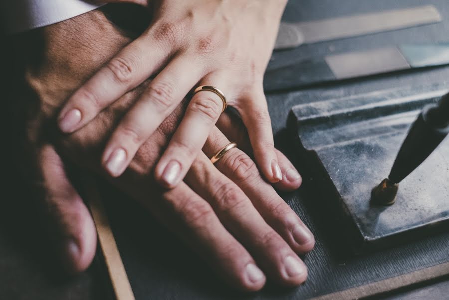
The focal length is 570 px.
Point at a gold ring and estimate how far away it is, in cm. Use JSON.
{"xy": [214, 91], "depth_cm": 34.4}
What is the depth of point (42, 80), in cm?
33.7
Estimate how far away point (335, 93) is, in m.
0.398
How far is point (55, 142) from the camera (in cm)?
33.0
